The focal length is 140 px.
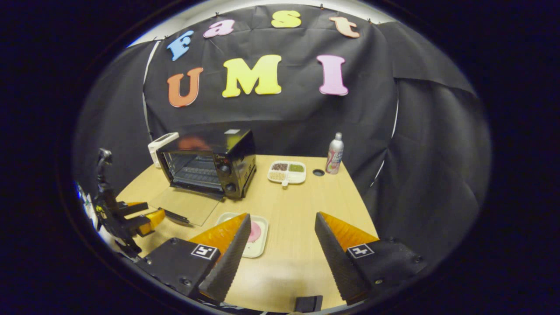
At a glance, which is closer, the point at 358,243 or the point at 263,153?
the point at 358,243

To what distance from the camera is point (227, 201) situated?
1.448 ft

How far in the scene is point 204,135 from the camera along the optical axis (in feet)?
1.708

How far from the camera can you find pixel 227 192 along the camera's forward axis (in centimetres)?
42.3

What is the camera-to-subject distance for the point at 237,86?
669mm

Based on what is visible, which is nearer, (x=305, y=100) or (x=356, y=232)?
(x=356, y=232)

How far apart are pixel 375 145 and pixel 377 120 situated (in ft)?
0.583

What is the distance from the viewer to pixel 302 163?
66.6 centimetres

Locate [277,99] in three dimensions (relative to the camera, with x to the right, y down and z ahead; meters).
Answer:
(-0.018, -0.373, 0.684)

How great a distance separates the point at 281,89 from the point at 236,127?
0.361m

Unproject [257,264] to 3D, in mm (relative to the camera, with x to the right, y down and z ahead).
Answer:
(-55, 274, 230)

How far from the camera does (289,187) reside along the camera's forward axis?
514mm

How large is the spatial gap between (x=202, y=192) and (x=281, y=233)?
0.324 m

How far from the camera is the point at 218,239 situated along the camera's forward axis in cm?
8.6

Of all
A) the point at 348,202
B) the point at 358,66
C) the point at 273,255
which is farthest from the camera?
the point at 358,66

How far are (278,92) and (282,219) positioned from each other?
0.680 metres

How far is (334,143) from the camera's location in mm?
537

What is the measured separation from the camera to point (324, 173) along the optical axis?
1.951 feet

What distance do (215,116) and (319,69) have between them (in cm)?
67.3

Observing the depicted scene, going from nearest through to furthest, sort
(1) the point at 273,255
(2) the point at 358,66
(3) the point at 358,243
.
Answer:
(3) the point at 358,243, (1) the point at 273,255, (2) the point at 358,66

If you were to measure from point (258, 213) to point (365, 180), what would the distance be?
798 mm

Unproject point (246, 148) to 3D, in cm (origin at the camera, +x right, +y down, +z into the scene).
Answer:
(-12.7, -5.3, 50.8)

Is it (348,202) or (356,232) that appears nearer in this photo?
(356,232)
